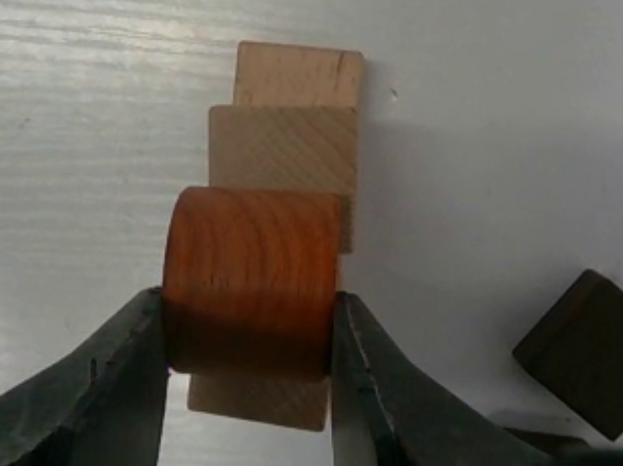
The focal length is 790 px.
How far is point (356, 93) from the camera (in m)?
0.185
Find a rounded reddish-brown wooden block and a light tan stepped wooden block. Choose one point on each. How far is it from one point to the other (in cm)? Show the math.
Rounded reddish-brown wooden block: at (250, 264), depth ≈ 14.3 cm
Light tan stepped wooden block: at (294, 149), depth ≈ 15.9 cm
Gap in the image plane ≈ 2.4 cm
Depth gap = 15.9 − 14.3 = 1.6 cm
Total distance = √(gap in the image plane² + depth gap²) = √(2.4² + 1.6²) = 2.9 cm
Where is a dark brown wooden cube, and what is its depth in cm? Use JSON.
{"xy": [597, 350], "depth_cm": 19.1}
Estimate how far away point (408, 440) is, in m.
0.081
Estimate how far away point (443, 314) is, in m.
0.206
